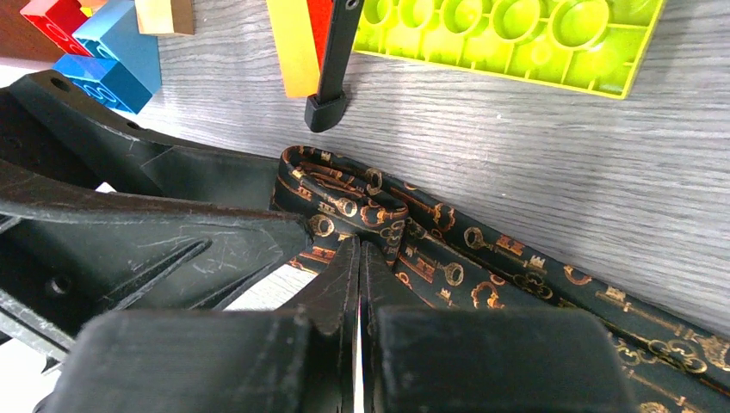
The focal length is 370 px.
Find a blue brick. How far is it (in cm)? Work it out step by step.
Position in the image: (102, 77)
Endpoints: (72, 55), (142, 106)
Size in pixels = √((142 − 72)² + (106 − 55)²) = 87 px
Real size ≈ 6.0 cm
Distance from the camera = focal length × real size / size in pixels = 370 × 6.0 / 87 = 25.5 cm
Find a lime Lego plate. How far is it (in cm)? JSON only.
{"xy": [561, 43], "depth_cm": 9.6}
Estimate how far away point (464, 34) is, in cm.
11.0
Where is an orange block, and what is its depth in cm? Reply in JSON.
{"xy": [300, 56], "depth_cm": 15.3}
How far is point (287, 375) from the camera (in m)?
0.032
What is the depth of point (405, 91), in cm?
14.2
